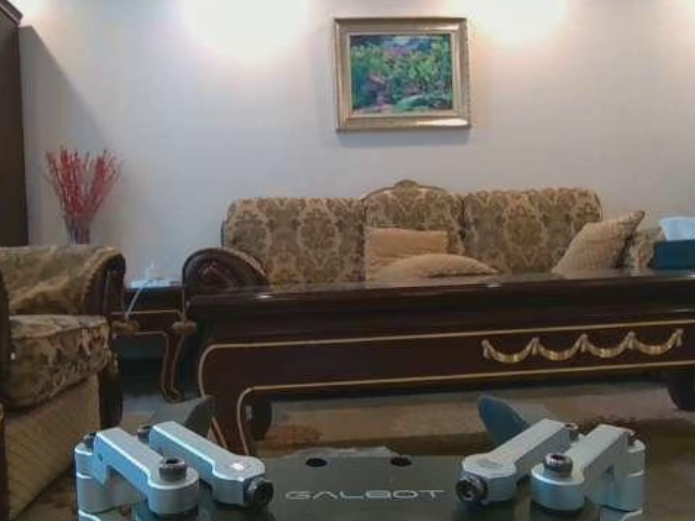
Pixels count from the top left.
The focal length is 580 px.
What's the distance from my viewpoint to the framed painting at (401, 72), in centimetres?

It's about 347.2 centimetres away.

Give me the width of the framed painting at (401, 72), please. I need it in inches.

Something like 31.6 inches.

